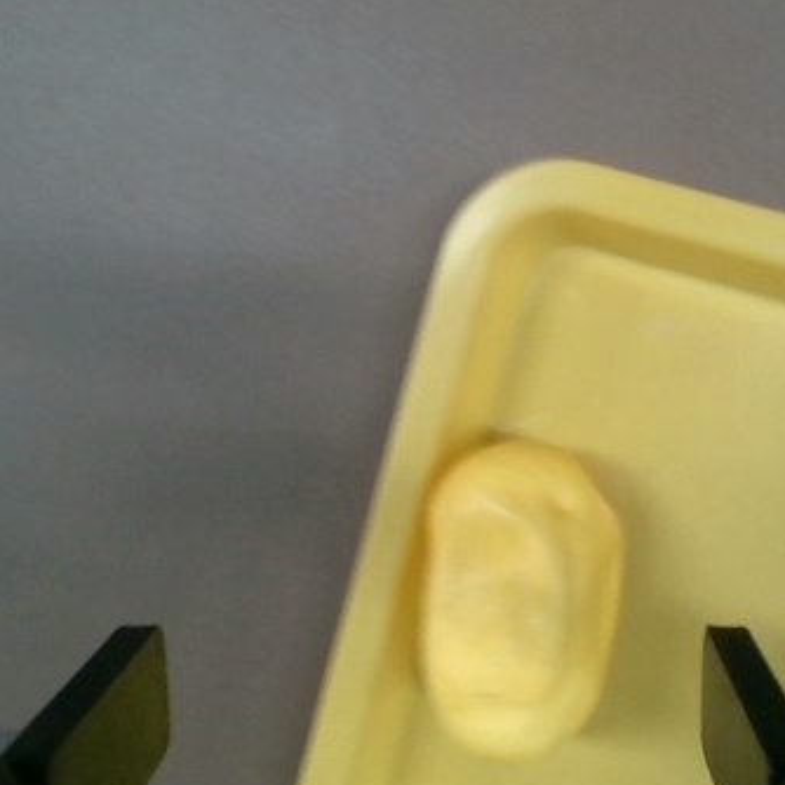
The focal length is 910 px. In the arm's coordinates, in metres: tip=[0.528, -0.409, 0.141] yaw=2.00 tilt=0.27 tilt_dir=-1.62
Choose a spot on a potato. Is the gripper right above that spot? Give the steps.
Potato: pixel (522, 591)
Going straight down, the gripper lands at: (552, 555)
Offset right in the picture ~ -0.009 m
Offset up in the picture ~ -0.010 m
Picture right, in the arm's axes = (cos(yaw), sin(yaw)) = (cos(2.00), sin(2.00)) = (-0.416, 0.909)
Picture up, in the arm's axes = (-sin(yaw), cos(yaw)) = (-0.909, -0.416)
Move = offset right * picture right + offset up * picture up = -0.009 * (-0.416, 0.909) + (-0.010) * (-0.909, -0.416) = (0.013, -0.004) m
New position = tip + move = (0.528, -0.409) + (0.013, -0.004) = (0.541, -0.413) m
Length of the move = sqrt(0.013**2 + (-0.004)**2) = 0.014 m
Lined up (within 0.02 m)? 0.014 < 0.02, so yes
